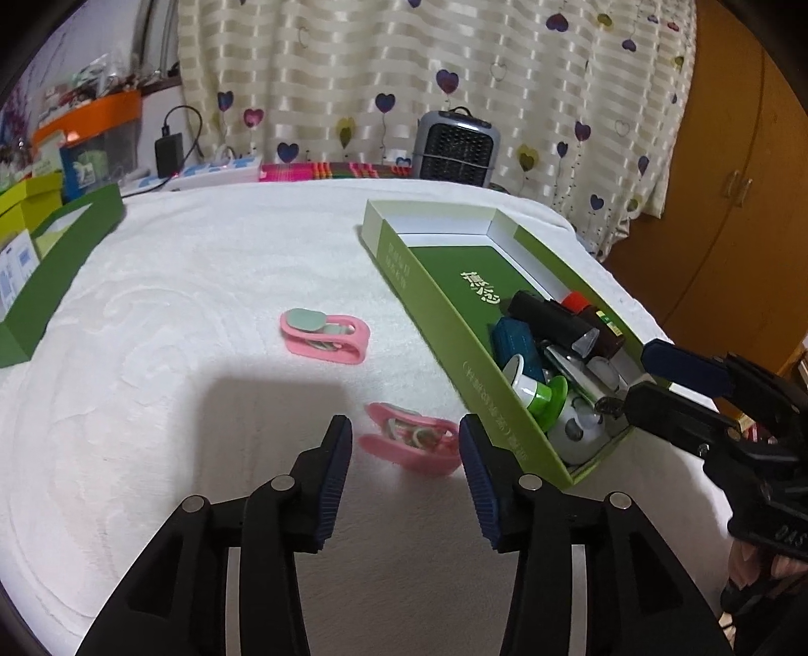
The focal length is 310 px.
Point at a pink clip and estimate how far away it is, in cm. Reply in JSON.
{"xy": [439, 458], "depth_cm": 13.1}
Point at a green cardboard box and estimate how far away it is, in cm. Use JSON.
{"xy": [450, 260], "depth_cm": 25.7}
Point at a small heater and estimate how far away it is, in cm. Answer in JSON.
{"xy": [455, 147], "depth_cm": 36.0}
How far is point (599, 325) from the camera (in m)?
0.191
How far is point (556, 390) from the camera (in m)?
0.141
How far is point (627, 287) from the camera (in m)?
0.844
